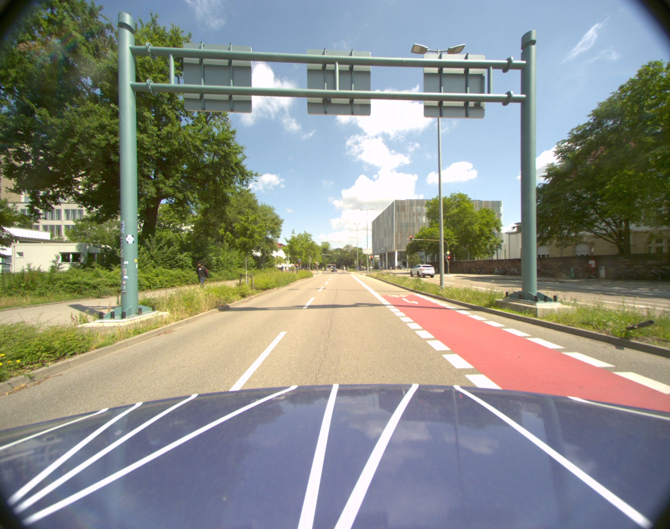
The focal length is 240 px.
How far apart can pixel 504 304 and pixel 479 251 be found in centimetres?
4514

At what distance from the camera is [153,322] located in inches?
232

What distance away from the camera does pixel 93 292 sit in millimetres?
10607

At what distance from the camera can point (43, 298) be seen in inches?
382

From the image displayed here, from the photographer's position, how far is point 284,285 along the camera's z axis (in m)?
18.1

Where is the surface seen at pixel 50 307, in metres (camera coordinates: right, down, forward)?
(-10.64, 1.50, 8.76)

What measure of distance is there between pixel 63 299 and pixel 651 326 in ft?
59.4

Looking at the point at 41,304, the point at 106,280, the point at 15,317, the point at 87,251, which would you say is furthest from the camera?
the point at 87,251

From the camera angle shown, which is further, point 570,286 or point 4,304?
point 570,286

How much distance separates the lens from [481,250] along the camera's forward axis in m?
45.3

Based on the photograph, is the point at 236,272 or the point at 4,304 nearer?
the point at 4,304

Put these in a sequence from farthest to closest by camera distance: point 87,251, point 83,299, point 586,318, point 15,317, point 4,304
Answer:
point 87,251 → point 83,299 → point 4,304 → point 15,317 → point 586,318

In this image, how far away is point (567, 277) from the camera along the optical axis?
24.1 m

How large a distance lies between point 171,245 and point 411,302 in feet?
59.9

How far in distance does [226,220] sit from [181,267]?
14.0 m

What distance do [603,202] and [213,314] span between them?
29717 millimetres

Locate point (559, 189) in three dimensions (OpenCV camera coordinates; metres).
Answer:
(21.02, -7.26, 22.17)

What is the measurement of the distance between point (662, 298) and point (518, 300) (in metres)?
13.2

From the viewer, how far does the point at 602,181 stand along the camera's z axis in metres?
18.7

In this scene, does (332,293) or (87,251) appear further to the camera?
(87,251)

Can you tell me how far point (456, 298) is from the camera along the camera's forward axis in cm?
946

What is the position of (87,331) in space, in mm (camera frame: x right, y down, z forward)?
(-5546, 1441, 5241)

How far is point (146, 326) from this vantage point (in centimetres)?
588
